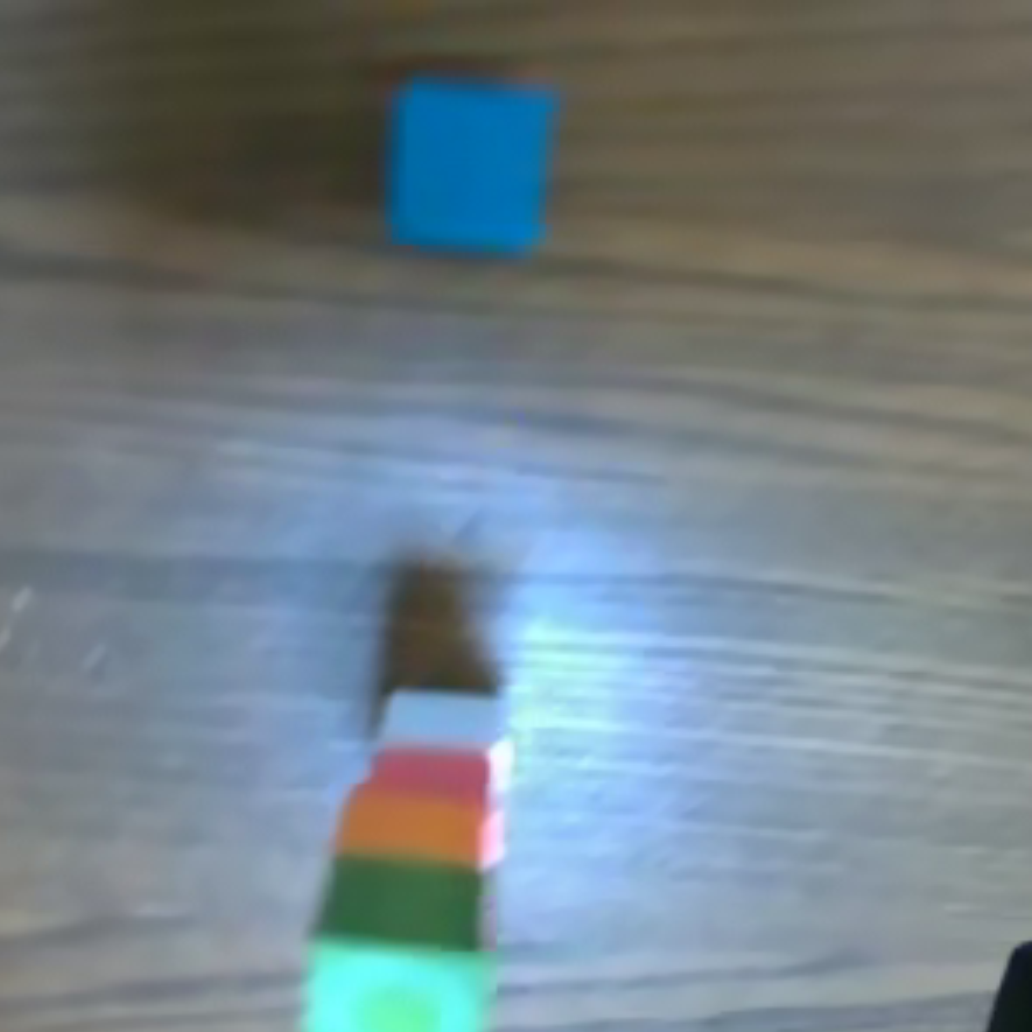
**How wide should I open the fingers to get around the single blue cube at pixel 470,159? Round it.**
about 3 cm

